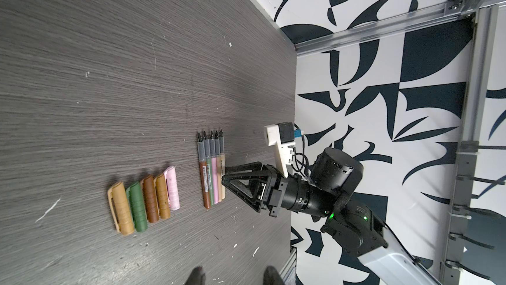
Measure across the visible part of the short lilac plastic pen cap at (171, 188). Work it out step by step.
Actual span ≈ 5.8 cm
Endpoints: (168, 167), (175, 209)
Span in pixels = √((175 - 168)² + (209 - 167)²) = 43 px
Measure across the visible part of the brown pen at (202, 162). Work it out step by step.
Actual span ≈ 12.2 cm
Endpoints: (199, 133), (208, 208)
Span in pixels = √((208 - 199)² + (208 - 133)²) = 76 px
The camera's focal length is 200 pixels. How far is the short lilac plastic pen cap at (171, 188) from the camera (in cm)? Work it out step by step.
Depth = focal length · actual span / span in pixels = 200 · 5.8 / 43 = 27.0 cm
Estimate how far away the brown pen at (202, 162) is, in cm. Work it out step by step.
Depth = focal length · actual span / span in pixels = 200 · 12.2 / 76 = 32.1 cm
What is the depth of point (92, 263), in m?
0.208
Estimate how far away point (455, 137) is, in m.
0.532
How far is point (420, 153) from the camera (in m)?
0.576
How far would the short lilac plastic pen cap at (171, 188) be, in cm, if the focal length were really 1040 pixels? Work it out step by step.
Depth = focal length · actual span / span in pixels = 1040 · 5.8 / 43 = 140.3 cm
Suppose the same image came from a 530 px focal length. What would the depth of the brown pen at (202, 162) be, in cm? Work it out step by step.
Depth = focal length · actual span / span in pixels = 530 · 12.2 / 76 = 85.1 cm
